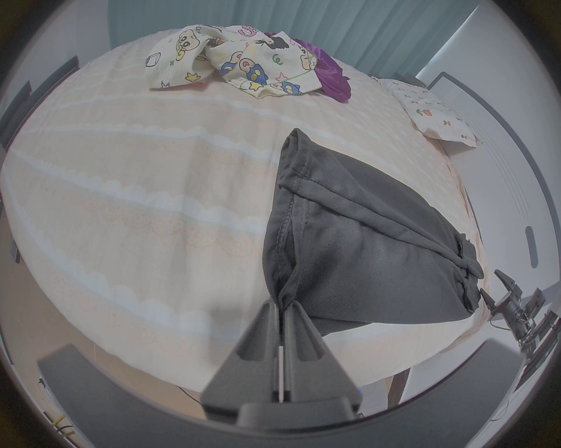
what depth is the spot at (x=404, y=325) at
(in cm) about 12.0 cm
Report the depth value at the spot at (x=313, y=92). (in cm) about 24.1 cm
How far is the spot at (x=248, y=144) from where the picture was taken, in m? about 0.143 m
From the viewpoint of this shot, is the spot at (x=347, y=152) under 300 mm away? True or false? true
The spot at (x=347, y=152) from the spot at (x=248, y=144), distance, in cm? about 13.4 cm
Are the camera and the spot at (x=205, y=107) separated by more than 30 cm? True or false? false
